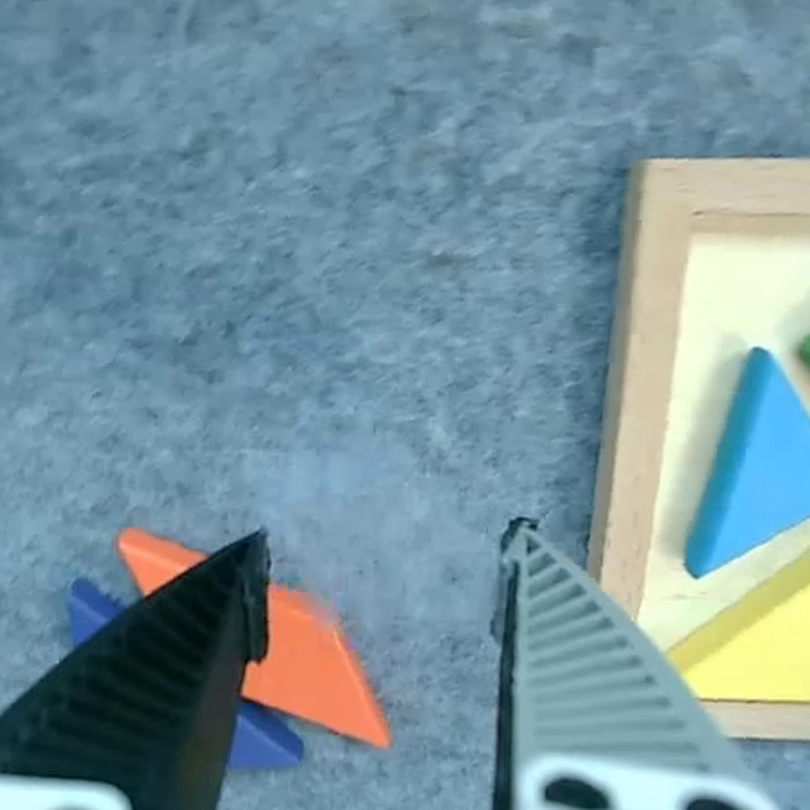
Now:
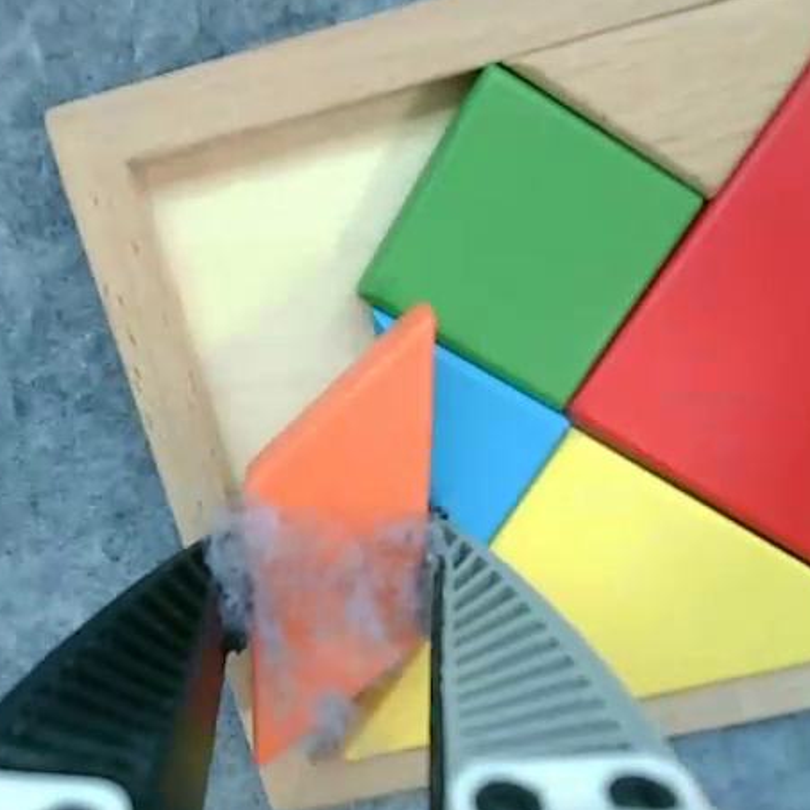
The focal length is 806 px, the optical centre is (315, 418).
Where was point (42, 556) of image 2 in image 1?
[485, 500]
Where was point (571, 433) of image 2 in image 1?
out of view
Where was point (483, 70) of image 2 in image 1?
out of view
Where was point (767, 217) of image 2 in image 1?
out of view
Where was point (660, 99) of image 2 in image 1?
out of view
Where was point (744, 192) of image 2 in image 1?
out of view
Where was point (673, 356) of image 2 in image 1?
out of view
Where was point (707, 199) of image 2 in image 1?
out of view
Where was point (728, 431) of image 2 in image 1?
out of view
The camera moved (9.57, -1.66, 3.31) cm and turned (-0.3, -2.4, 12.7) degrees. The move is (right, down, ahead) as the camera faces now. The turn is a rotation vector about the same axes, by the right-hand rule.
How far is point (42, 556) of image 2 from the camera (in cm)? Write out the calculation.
Same point in image 1: (485, 500)
Lens distortion: small
Without the rotation = (485, 500) rotated by (0.3, 2.4, -12.7) degrees = (534, 453)
Disparity in x = 534 - 42 = 492 px
Pixels from centre = 534 - 315 = 219 px
Depth = (focal length * move right - pixels from centre * move ahead) / disparity = (806 * 9.57 - 219 * 3.31) / 492 = (7713.42 - 724.89) / 492 = 6988.53 / 492 = 14.2 cm
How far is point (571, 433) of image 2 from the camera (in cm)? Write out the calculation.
Same point in image 1: out of view, so can't triangulate
Estimated depth ~ 12.5 cm
